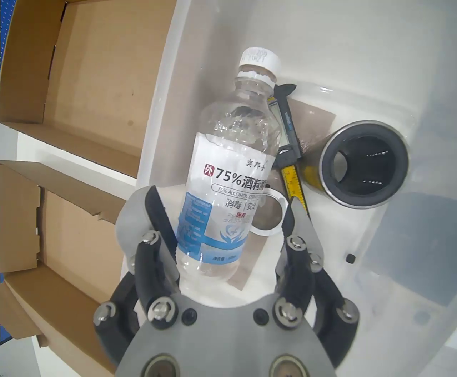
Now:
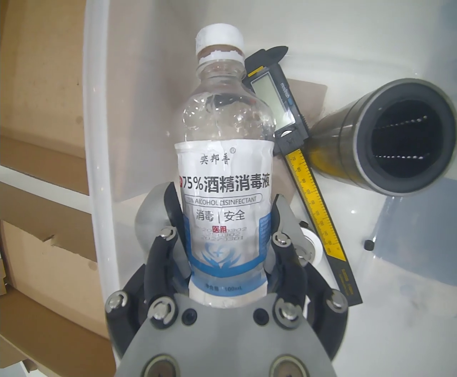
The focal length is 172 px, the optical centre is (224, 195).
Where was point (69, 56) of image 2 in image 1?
[127, 71]
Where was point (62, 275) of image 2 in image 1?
[93, 254]
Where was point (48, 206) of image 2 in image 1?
[94, 191]
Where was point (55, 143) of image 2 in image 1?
[106, 140]
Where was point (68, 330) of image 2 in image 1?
[88, 306]
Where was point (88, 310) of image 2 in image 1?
[109, 289]
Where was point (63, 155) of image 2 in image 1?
[112, 150]
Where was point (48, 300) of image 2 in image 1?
[75, 277]
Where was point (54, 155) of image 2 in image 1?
[106, 150]
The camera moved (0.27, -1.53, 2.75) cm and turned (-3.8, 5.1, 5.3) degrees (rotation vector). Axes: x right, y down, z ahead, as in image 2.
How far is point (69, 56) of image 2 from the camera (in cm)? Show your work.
Same point in image 1: (127, 71)
Lens distortion: too large to triangulate
Depth: about 15.9 cm
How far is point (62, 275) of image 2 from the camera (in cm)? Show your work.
Same point in image 1: (93, 254)
Lens distortion: too large to triangulate
Depth: about 22.9 cm
